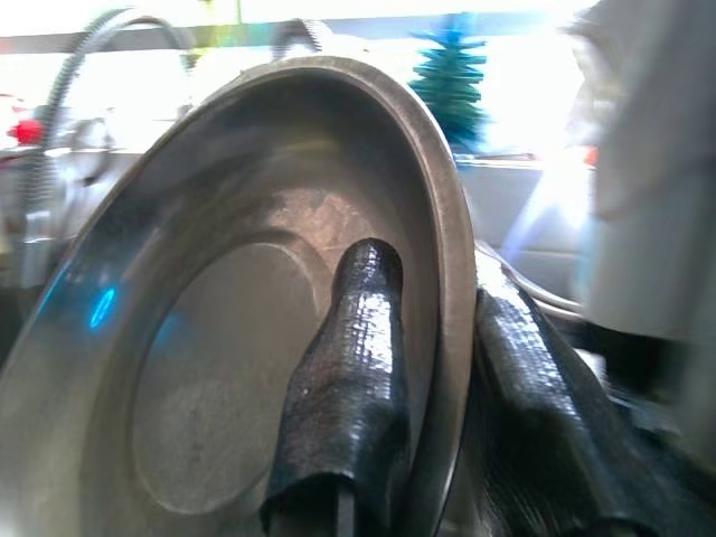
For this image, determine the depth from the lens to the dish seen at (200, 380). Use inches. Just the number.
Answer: 6.4
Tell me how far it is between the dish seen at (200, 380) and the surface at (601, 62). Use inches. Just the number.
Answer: 11.5
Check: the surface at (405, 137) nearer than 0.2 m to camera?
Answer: yes
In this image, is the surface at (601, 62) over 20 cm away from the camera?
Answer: yes
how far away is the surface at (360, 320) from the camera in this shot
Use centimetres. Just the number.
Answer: 6.7
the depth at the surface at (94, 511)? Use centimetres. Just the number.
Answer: 16.0
